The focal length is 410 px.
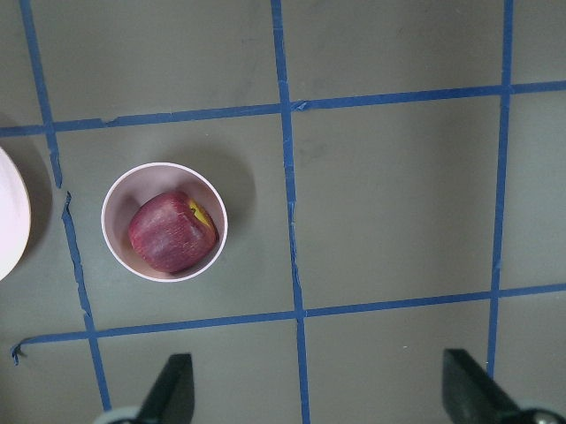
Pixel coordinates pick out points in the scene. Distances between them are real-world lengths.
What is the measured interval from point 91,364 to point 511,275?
0.508 m

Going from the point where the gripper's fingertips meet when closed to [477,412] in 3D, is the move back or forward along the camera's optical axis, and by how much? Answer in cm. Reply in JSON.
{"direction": "back", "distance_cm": 4.1}

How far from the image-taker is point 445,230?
1.530ft

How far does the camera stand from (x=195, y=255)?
40.0 cm

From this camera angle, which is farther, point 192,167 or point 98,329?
point 98,329

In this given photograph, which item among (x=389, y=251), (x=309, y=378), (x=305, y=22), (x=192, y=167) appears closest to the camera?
(x=305, y=22)

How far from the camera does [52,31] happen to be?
39.5 centimetres

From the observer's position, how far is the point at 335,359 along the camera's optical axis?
1.638ft

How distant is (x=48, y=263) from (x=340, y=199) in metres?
0.329

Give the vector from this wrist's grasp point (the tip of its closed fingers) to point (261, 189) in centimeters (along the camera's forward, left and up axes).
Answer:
(28.4, 3.7, 8.4)

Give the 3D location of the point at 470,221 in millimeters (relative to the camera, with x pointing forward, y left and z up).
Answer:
(465, -212, -9)

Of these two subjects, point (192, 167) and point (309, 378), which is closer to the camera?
point (192, 167)

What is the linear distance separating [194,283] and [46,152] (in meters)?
0.207

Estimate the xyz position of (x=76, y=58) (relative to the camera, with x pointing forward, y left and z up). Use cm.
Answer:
(40.2, 20.4, 15.3)

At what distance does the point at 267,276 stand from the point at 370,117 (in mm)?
209

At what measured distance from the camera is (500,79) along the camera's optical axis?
0.429 metres

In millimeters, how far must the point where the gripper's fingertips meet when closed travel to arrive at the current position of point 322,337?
345

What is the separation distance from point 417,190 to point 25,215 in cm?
41.3

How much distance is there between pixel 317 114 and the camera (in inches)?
16.85

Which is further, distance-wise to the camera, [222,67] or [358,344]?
[358,344]

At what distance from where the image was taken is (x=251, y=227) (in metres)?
0.454

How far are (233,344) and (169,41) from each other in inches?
13.38

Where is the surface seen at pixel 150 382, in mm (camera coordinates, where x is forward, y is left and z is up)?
(494, 160, -204)

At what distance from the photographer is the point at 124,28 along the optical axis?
398mm

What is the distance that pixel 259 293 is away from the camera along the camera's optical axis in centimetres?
47.3

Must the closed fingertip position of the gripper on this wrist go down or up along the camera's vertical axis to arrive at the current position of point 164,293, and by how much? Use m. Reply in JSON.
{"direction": "down", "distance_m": 0.034}

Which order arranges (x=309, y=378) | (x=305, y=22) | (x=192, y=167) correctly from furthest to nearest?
(x=309, y=378), (x=192, y=167), (x=305, y=22)
